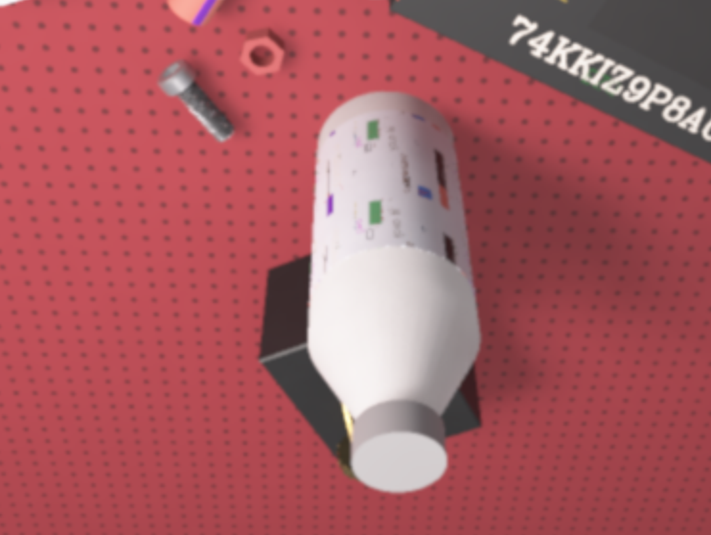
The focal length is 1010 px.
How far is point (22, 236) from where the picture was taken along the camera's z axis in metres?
0.48

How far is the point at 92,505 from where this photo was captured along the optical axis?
624 millimetres

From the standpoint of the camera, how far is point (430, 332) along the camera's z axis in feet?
1.10

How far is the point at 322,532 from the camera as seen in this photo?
2.113 ft

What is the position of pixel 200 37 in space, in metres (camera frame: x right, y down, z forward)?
(-0.064, -0.094, 0.413)

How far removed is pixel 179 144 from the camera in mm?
448

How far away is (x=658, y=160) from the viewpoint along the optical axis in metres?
0.45

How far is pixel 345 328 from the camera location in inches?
13.41

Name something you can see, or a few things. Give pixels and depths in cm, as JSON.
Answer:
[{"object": "bottle", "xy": [391, 282], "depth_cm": 34.0}]

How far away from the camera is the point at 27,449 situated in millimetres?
588
